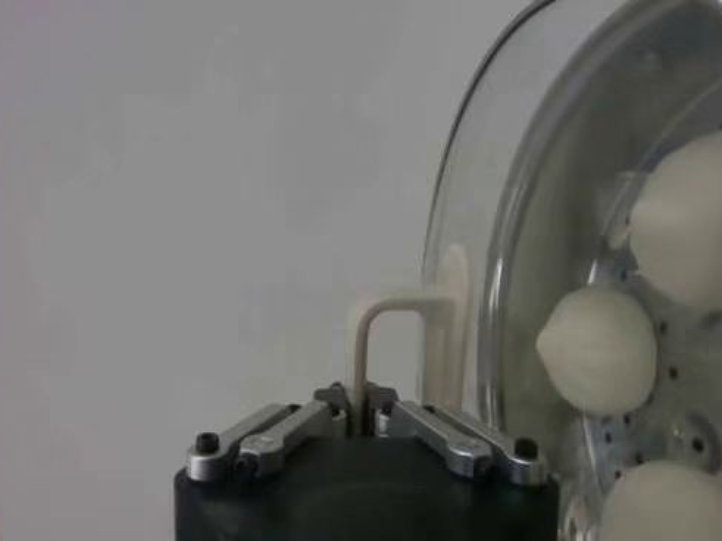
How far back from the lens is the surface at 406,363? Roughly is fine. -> approx. 53 cm
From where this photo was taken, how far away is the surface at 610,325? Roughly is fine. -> approx. 28 cm
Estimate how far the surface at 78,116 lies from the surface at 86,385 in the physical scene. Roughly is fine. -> approx. 28 cm
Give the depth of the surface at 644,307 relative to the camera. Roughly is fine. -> approx. 29 cm
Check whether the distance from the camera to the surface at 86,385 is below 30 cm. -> nope
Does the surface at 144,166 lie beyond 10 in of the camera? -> yep
